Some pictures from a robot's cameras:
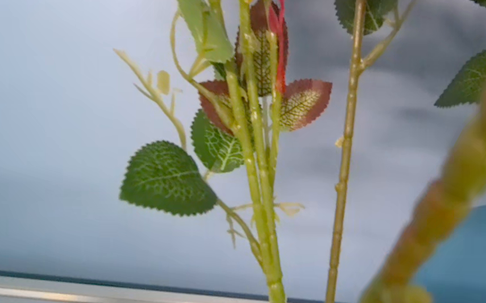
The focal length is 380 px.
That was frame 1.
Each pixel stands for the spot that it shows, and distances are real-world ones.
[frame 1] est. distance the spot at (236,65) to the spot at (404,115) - 16 cm
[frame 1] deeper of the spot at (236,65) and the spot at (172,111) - the spot at (172,111)
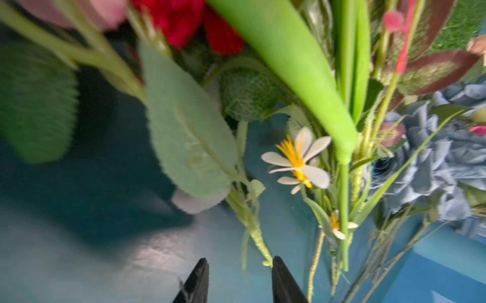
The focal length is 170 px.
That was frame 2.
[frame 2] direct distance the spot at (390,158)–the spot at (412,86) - 10 cm
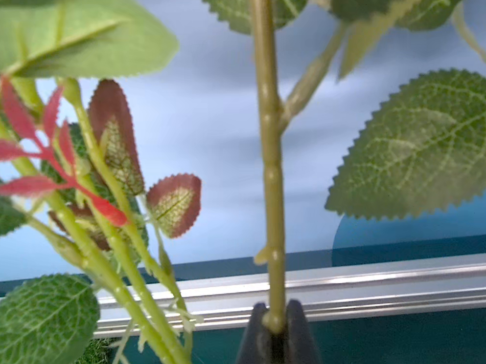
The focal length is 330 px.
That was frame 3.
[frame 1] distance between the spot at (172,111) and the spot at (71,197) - 12 cm
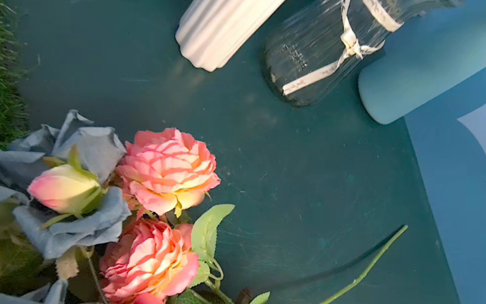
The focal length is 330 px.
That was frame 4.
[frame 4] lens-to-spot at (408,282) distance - 47 cm
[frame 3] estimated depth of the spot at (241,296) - 32 cm
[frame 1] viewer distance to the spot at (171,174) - 14 cm
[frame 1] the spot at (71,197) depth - 36 cm
